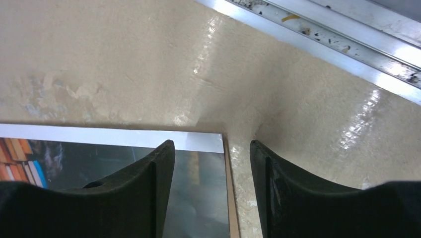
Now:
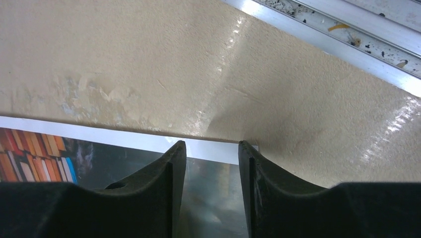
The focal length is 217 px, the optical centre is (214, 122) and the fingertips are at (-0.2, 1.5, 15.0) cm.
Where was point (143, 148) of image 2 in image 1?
[114, 143]
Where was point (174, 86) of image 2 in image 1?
[141, 79]
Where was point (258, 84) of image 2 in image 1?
[220, 72]
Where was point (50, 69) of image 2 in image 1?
[10, 69]
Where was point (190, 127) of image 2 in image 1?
[159, 118]
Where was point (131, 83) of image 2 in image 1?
[99, 78]
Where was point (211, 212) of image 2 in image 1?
[184, 201]
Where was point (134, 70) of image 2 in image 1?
[100, 66]
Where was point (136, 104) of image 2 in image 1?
[105, 100]
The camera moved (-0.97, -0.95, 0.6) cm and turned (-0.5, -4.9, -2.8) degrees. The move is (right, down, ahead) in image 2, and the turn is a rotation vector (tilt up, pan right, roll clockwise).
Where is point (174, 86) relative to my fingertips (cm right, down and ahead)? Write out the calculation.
Same point in image 1: (141, 79)
Lens distortion: small
Without the rotation = (141, 79) rotated by (0.5, 4.9, 2.8) degrees = (163, 75)
Parallax in x = 163 - 174 = -11 px
Pixels from centre = 163 - 214 = -51 px
Depth = (focal length · move right - pixels from centre · move ahead) / parallax = (217 · (-0.97) - (-51) · 0.6) / (-11) = (-210.49 - (-30.6)) / (-11) = -179.89 / (-11) = 16.4 cm
Right of the camera = (x - centre x) · depth / focal length = (174 - 214) · 16.4 / 217 = -3.0 cm
Down from the camera = (y - centre y) · depth / focal length = (86 - 122) · 16.4 / 217 = -2.7 cm
From the fingertips = (right, down, depth) - fingertips = (-3.0, -2.7, 16.4) - (-0.2, 1.5, 15.0) = (-2.8, -4.2, 1.4) cm
Between the fingers? no
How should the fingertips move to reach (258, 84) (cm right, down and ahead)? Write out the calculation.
Same point in image 1: (220, 72)
Lens distortion: small
Without the rotation = (220, 72) rotated by (0.5, 4.9, 2.8) degrees = (241, 70)
Parallax in x = 241 - 258 = -17 px
Pixels from centre = 241 - 214 = 27 px
Depth = (focal length · move right - pixels from centre · move ahead) / parallax = (217 · (-0.97) - 27 · 0.6) / (-17) = (-210.49 - 16.2) / (-17) = -226.69 / (-17) = 13.3 cm
Right of the camera = (x - centre x) · depth / focal length = (258 - 214) · 13.3 / 217 = 2.7 cm
Down from the camera = (y - centre y) · depth / focal length = (84 - 122) · 13.3 / 217 = -2.3 cm
From the fingertips = (right, down, depth) - fingertips = (2.7, -2.3, 13.3) - (-0.2, 1.5, 15.0) = (2.9, -3.8, -1.7) cm
Between the fingers? no
